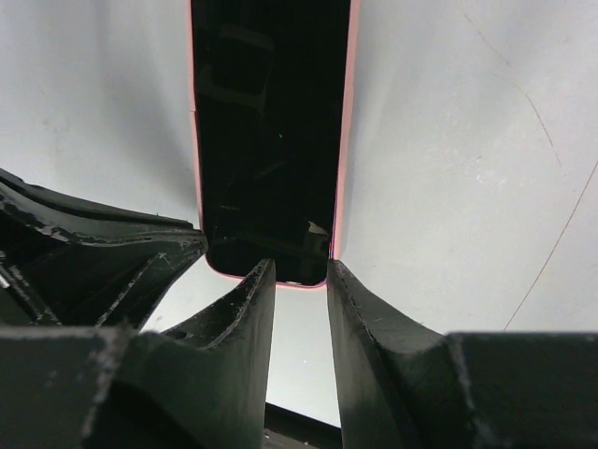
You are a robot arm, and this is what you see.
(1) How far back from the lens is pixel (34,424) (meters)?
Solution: Its depth is about 0.031 m.
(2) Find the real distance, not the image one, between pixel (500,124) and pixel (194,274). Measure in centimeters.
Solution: 18.6 cm
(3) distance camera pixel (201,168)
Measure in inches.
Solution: The depth is 7.6 in.
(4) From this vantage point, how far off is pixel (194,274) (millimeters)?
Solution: It's roughly 232 mm from the lens.
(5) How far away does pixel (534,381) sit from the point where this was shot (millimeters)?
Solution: Looks like 32 mm.
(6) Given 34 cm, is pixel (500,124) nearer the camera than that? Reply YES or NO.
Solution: YES.
